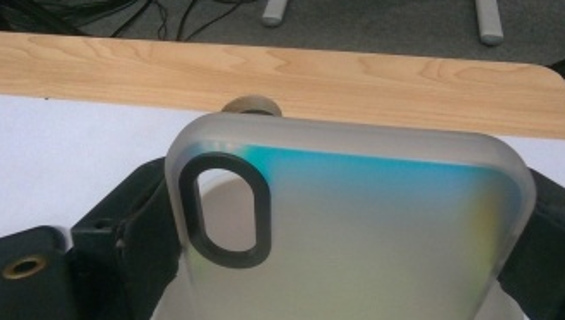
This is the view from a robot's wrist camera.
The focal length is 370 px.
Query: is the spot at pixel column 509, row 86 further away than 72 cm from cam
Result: No
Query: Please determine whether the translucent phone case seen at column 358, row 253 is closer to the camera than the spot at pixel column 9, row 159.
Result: Yes
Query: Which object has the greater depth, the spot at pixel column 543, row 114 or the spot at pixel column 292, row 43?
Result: The spot at pixel column 292, row 43
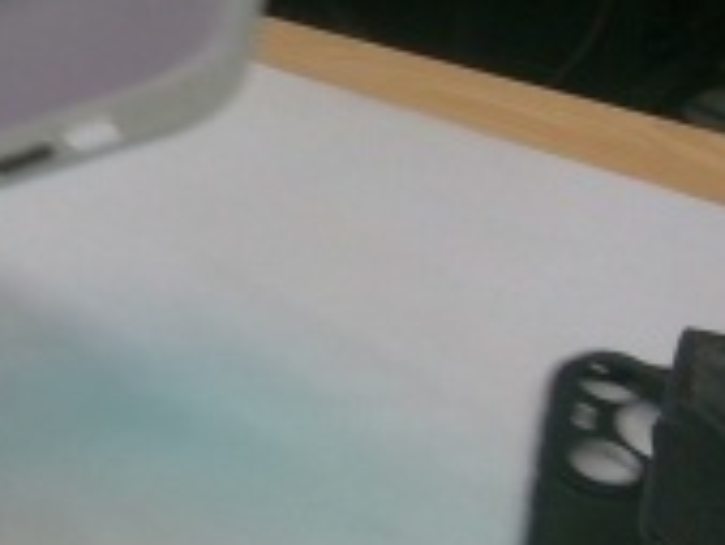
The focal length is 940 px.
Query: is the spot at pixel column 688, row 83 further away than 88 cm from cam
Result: Yes
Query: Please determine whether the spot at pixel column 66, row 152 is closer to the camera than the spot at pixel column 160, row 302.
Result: Yes
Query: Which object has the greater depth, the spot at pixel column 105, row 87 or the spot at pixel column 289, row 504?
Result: The spot at pixel column 289, row 504
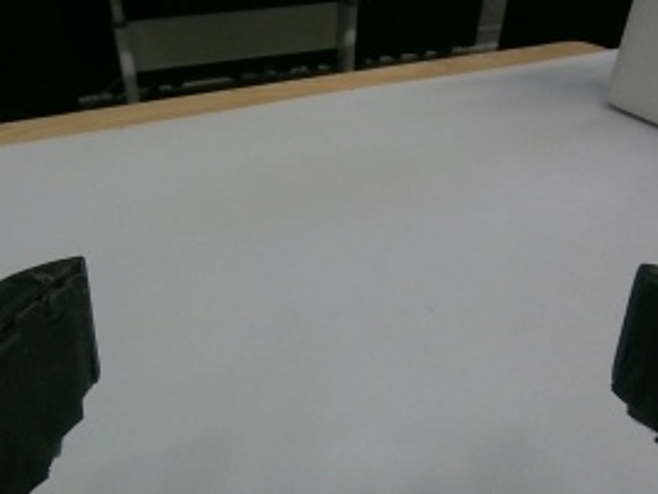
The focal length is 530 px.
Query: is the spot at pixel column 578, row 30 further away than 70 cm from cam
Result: Yes
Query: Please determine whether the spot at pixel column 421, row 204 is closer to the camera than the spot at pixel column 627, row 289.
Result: No
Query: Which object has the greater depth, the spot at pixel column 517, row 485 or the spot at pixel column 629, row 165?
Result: The spot at pixel column 629, row 165
